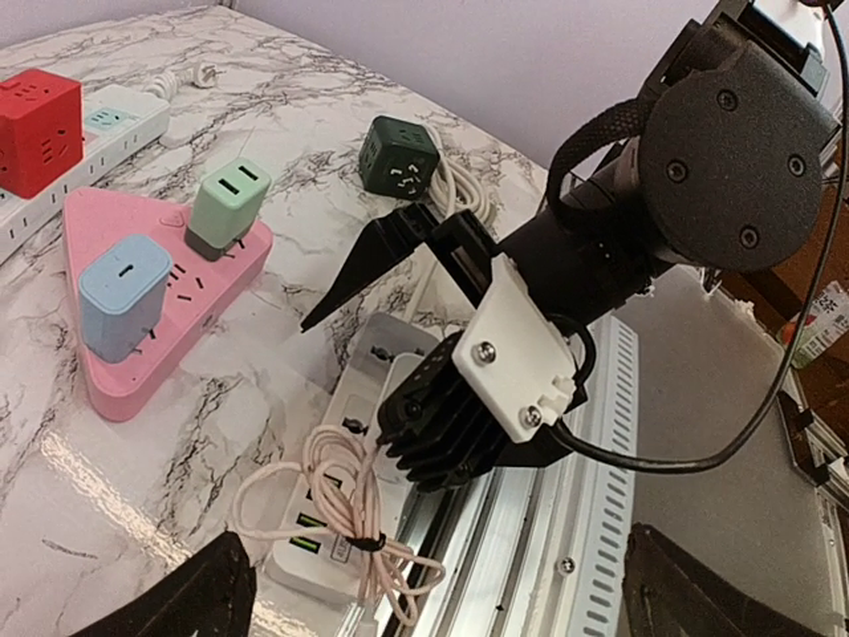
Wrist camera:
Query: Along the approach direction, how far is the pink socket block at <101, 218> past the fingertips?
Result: 0.143 metres along the approach axis.
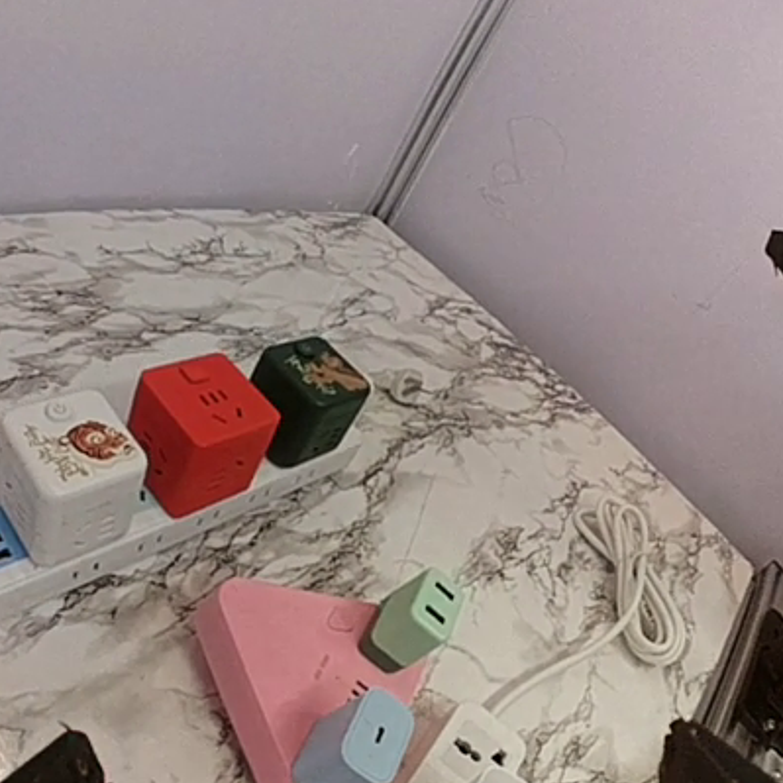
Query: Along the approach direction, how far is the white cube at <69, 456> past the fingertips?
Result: 0.176 metres along the approach axis.
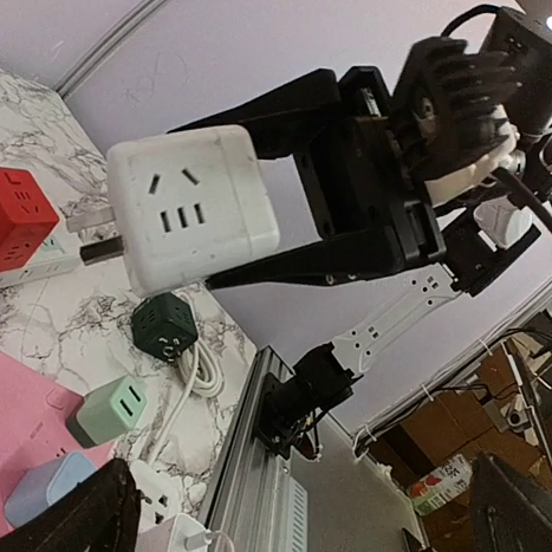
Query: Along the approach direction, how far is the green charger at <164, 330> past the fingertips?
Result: 0.296 metres along the approach axis.
